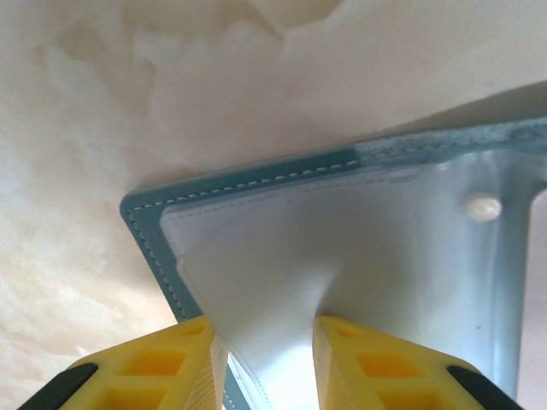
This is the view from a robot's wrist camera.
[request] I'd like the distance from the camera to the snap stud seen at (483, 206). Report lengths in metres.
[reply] 0.07
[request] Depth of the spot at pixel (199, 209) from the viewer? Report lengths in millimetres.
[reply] 78
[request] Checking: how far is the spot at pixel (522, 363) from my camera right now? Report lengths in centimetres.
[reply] 8
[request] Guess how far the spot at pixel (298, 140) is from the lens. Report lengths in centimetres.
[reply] 7
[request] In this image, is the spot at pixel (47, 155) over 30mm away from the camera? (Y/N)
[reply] Y.
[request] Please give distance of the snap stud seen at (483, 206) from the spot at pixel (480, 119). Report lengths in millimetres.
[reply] 17
